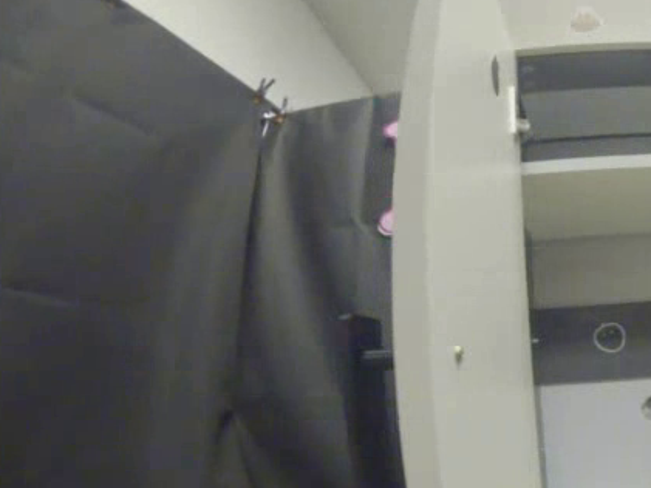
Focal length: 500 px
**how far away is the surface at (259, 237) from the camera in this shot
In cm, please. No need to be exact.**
~120 cm.

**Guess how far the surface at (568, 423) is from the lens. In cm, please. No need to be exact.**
~59 cm.

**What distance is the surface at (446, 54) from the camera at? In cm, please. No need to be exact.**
~24 cm.

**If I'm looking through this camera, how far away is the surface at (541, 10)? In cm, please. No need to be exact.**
~51 cm.

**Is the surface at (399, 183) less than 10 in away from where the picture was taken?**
Yep.

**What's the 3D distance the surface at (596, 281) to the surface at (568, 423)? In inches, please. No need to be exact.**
~10 in.

